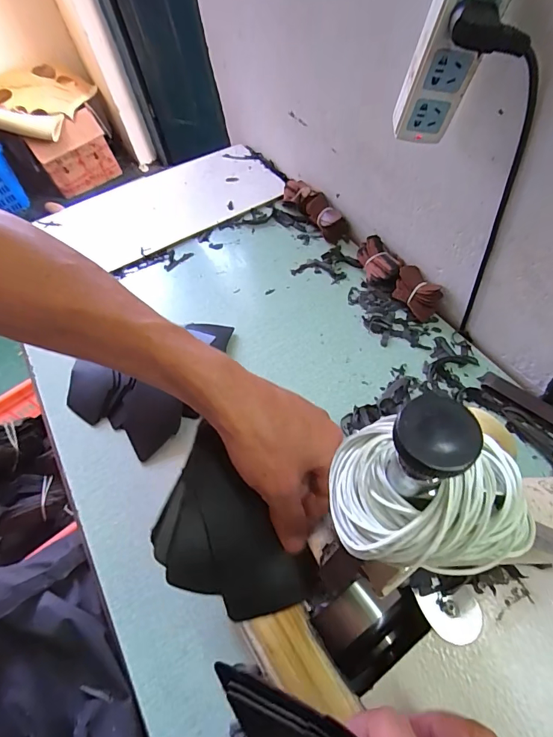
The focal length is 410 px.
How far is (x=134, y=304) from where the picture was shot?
0.262 m

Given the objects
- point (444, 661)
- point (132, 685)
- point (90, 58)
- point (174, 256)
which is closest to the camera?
point (444, 661)

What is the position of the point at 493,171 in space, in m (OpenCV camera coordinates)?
(0.234, -0.213, 0.422)

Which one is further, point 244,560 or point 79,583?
point 79,583

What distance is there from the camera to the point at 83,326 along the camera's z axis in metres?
0.251

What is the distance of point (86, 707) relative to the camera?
384 mm

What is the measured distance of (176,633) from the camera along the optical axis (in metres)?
0.406

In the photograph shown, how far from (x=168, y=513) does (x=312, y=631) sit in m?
0.125

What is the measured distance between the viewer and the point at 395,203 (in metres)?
0.581

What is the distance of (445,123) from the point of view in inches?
16.10

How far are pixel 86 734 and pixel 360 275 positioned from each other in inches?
25.17

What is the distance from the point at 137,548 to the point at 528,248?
1.781 ft

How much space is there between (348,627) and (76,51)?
2827mm

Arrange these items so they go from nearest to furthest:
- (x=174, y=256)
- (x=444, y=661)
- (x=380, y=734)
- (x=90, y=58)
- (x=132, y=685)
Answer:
(x=380, y=734) → (x=444, y=661) → (x=132, y=685) → (x=174, y=256) → (x=90, y=58)

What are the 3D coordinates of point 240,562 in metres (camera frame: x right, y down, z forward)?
(-0.024, 0.132, 0.278)

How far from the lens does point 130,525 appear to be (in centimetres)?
47.5

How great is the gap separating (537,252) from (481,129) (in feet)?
0.465

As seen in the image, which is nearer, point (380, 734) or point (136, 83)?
point (380, 734)

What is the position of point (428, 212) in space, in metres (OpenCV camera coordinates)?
(0.208, -0.212, 0.536)

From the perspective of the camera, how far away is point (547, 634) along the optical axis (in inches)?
9.98

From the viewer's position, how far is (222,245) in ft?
2.437

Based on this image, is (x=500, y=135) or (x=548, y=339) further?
(x=548, y=339)

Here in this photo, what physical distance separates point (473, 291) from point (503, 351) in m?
0.093
